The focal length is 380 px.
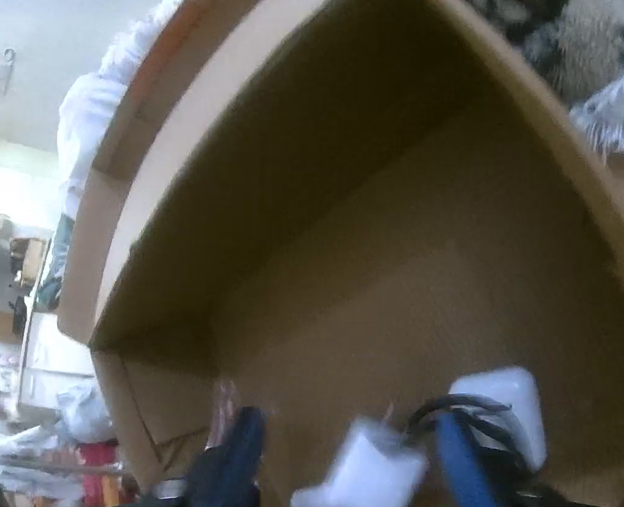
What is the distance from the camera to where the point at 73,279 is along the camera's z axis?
0.255 meters

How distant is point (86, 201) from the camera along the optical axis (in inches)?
11.80

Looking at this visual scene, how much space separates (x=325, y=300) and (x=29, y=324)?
111.46 inches

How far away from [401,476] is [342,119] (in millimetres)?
169

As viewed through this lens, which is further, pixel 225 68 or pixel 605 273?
pixel 225 68

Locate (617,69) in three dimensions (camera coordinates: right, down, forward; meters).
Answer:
(0.140, -0.100, 0.121)

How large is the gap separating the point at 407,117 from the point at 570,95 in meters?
0.091

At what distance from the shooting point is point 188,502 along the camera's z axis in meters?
0.067

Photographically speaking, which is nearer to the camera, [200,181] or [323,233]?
[200,181]

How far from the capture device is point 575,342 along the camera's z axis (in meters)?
0.130

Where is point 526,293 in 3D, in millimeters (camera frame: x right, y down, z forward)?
(95, 15, 148)

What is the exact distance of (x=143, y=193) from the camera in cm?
20.1

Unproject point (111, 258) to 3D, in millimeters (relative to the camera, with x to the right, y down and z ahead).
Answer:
(-142, -2, 240)

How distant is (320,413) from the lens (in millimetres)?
226

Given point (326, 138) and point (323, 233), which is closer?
point (326, 138)

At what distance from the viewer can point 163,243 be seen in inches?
6.66

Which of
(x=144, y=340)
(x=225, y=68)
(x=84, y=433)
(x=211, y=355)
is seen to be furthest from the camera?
(x=84, y=433)

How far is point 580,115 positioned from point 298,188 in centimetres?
14.8

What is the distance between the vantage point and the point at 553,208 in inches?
5.53

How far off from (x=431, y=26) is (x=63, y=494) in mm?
1706

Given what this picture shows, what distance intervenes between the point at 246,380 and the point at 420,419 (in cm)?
14.7

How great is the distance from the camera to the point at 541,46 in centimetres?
15.0

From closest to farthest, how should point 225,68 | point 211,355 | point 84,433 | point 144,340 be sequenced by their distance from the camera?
point 225,68 < point 144,340 < point 211,355 < point 84,433
